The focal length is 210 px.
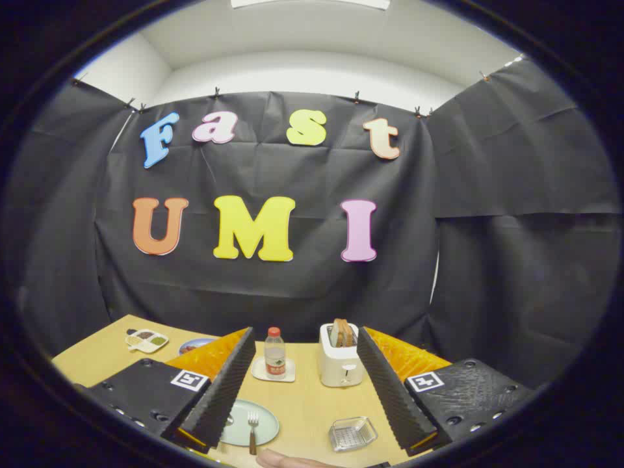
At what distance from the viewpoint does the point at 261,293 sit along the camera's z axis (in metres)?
0.852

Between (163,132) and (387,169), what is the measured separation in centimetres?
129.0

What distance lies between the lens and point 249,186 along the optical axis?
0.888 metres

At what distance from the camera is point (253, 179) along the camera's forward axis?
89.3cm

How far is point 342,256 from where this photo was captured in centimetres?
89.6

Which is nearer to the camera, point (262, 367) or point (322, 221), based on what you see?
point (262, 367)

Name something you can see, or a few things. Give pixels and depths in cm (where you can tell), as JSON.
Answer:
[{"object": "wire cutlery holder", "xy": [351, 434]}, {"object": "pale green plate", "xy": [264, 424]}, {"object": "blue plate", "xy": [194, 343]}, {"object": "divided snack tray", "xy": [147, 340]}, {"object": "white toaster", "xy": [340, 361], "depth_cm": 42.5}, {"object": "water bottle", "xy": [275, 354]}]

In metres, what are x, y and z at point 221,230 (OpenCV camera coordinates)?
(-0.395, -0.020, 0.855)

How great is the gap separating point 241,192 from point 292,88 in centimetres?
91.8

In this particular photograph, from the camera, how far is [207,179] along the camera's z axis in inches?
34.00

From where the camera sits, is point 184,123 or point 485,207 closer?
point 485,207

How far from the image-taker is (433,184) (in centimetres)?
93.2

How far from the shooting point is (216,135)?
0.892m

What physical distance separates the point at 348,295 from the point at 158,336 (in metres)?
0.859

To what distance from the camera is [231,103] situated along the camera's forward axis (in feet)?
3.058

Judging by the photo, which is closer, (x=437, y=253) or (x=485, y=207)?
(x=485, y=207)

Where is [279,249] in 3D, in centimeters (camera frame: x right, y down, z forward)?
(-13.6, 7.4, 87.8)

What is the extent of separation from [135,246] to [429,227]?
1477 millimetres
